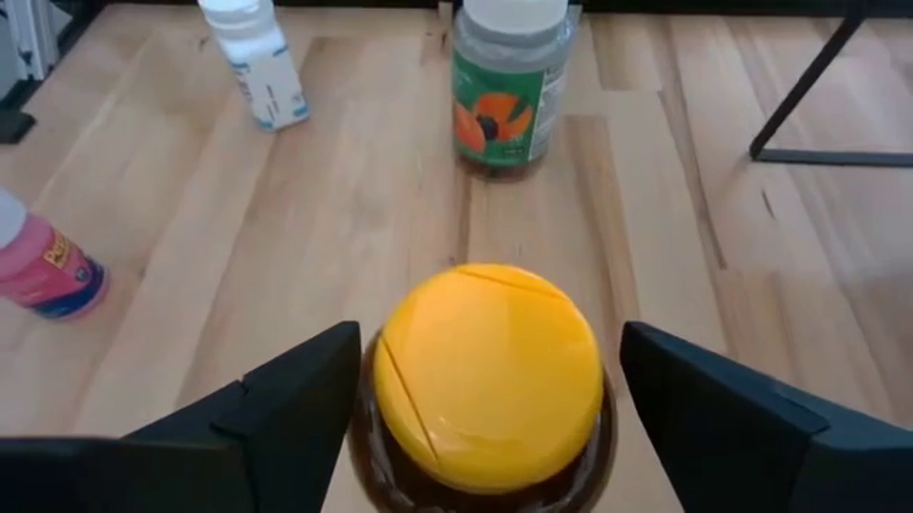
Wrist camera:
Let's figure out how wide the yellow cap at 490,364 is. 43 millimeters
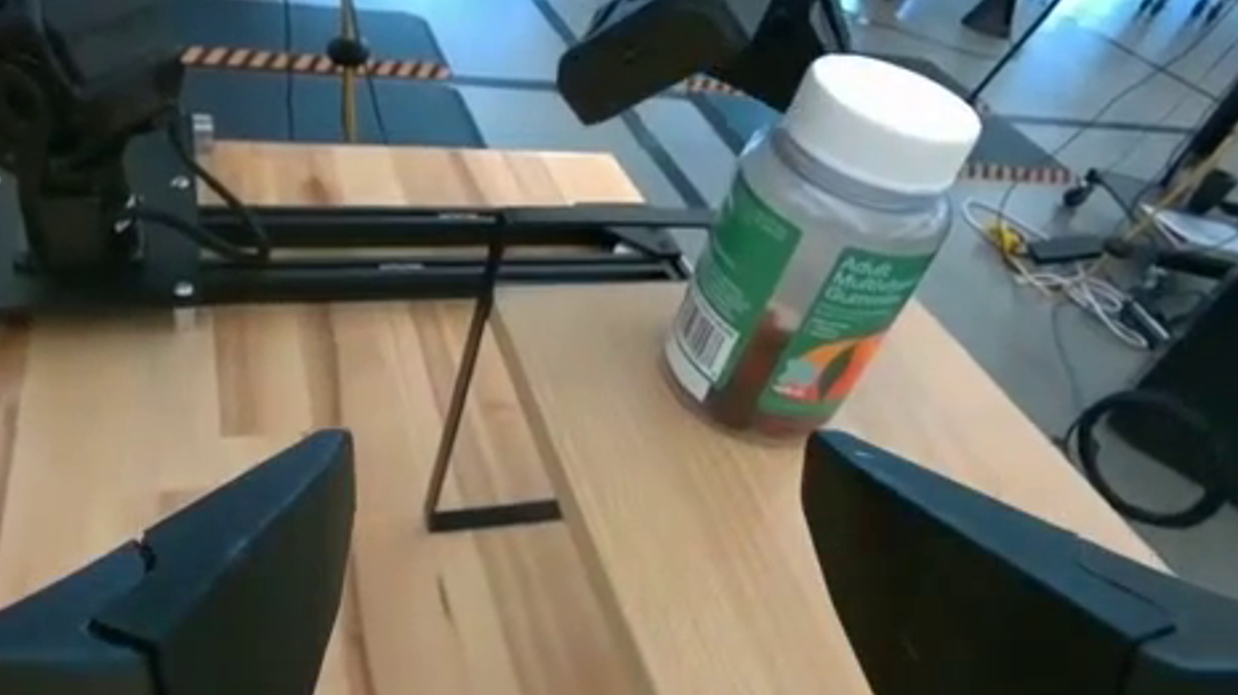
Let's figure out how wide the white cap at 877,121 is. 48 millimeters
